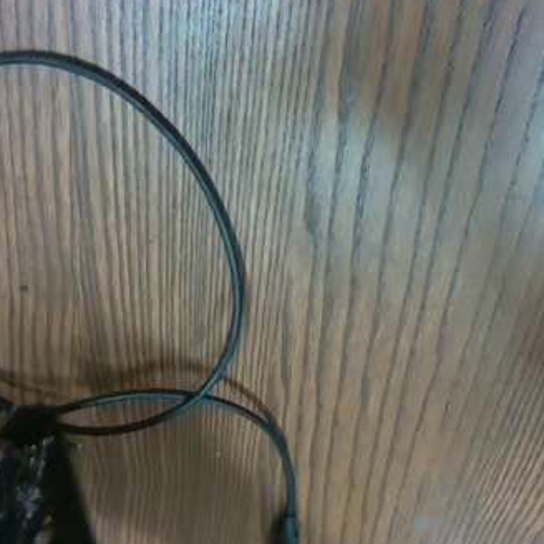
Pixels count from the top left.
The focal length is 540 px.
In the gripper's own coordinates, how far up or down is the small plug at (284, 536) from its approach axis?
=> down: 193 mm
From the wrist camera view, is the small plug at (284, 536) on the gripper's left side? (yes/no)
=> yes
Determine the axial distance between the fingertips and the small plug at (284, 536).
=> 146 mm
